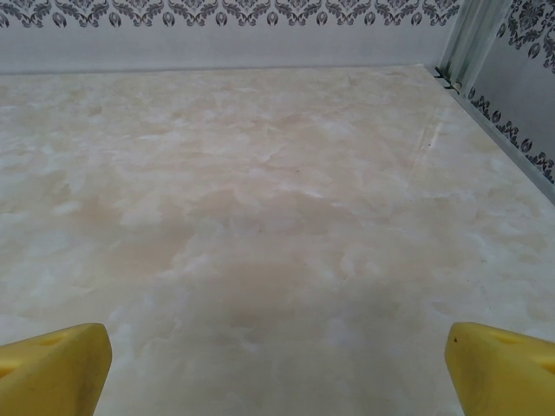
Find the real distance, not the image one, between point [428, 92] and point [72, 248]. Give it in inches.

15 in.

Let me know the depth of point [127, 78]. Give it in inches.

15 in.

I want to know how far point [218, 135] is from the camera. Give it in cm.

30 cm.

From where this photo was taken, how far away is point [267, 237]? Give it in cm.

23 cm.

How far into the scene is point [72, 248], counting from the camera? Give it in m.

0.21 m.

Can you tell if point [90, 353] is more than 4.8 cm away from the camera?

Yes.

